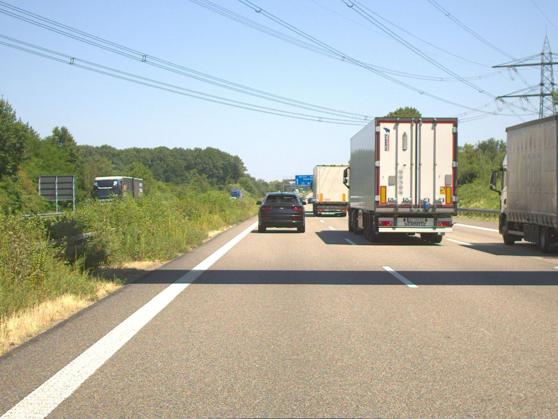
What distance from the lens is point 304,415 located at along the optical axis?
27.3ft

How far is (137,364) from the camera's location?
36.2 feet

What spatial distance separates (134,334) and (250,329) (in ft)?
4.67

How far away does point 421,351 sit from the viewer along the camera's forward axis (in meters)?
12.0

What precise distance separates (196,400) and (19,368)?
2244 millimetres

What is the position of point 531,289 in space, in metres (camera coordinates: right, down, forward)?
(4.26, 1.34, 20.09)

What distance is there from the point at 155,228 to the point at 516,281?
385 inches

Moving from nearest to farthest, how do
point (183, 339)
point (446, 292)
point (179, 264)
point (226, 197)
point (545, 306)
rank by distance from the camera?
point (183, 339) < point (545, 306) < point (446, 292) < point (179, 264) < point (226, 197)

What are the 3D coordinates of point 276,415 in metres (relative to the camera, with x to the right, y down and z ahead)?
(-0.02, 1.43, 8.35)

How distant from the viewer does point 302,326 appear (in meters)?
14.2

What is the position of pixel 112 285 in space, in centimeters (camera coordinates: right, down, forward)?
(-270, 122, 1933)

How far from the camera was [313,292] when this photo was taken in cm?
1911

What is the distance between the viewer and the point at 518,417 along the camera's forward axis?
8309 millimetres

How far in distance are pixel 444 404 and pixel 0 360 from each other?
176 inches

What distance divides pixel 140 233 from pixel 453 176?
1134 centimetres

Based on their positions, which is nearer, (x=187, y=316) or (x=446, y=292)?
(x=187, y=316)

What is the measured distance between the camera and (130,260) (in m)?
25.2

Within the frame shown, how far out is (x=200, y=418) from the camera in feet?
27.4

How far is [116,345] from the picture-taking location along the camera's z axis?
12295mm

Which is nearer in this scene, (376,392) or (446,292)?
(376,392)

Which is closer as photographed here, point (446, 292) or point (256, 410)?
point (256, 410)

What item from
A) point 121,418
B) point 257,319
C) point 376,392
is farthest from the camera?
point 257,319

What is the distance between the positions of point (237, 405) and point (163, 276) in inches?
552
